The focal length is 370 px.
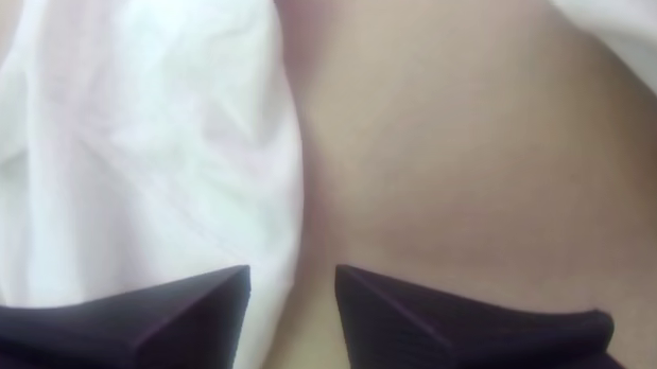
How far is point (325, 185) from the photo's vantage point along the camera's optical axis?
13.3cm

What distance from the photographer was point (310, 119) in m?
0.131

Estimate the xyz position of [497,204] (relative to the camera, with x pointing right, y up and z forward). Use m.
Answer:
(0.058, -0.007, 0.116)

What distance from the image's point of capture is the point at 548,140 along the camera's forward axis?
10.8 centimetres

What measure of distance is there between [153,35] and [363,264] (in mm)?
127

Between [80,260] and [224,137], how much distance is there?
10.0 centimetres

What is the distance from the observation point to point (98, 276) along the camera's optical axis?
144 mm

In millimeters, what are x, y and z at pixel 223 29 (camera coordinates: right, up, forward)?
(-37, 56, 119)

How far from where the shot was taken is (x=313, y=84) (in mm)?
131

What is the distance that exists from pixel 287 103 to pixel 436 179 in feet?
0.190

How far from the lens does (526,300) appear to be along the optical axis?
0.114m

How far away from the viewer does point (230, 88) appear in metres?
0.123

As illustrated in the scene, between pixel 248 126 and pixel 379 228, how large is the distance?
2.30 inches

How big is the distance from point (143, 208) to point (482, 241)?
5.31 inches

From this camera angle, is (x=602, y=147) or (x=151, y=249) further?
(x=151, y=249)

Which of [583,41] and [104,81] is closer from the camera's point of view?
[583,41]

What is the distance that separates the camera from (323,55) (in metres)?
0.129

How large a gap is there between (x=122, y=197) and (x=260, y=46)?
0.299 feet

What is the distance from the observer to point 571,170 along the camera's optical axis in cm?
10.6

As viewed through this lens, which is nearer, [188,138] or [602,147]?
[602,147]

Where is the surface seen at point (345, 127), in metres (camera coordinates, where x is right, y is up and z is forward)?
(0.006, 0.020, 0.130)
